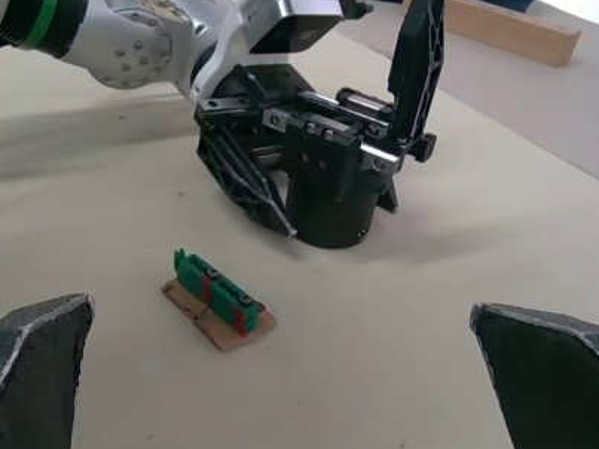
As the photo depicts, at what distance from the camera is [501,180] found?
39.6 cm

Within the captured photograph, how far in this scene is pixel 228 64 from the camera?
319 millimetres

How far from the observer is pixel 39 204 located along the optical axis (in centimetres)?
30.2

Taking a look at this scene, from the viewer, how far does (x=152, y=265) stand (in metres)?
0.272

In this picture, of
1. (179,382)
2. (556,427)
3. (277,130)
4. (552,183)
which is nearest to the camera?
(556,427)

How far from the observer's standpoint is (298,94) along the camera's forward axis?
30.3 centimetres

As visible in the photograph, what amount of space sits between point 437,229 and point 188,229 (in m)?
0.139

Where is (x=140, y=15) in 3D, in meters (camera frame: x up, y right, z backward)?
(0.120, -0.092, -0.339)

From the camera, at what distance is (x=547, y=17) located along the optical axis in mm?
805

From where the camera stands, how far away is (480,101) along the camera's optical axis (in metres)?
0.516

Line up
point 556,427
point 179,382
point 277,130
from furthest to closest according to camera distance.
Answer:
point 277,130
point 179,382
point 556,427

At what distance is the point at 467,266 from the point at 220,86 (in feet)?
0.532

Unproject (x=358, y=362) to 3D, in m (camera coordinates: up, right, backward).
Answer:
(-0.057, 0.024, -0.239)

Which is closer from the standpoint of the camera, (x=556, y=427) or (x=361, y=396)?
(x=556, y=427)

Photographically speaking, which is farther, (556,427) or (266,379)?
(266,379)

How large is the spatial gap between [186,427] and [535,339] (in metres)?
0.146

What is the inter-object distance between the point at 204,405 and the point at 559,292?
0.623 ft

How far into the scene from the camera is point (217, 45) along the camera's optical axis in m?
0.327

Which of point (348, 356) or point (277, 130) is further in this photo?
point (277, 130)

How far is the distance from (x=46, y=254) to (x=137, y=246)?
0.043 meters

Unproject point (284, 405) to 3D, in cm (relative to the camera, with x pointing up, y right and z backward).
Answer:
(-6.8, -0.5, -21.6)

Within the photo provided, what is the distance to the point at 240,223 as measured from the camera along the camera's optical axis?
0.310 metres

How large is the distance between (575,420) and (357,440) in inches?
5.53
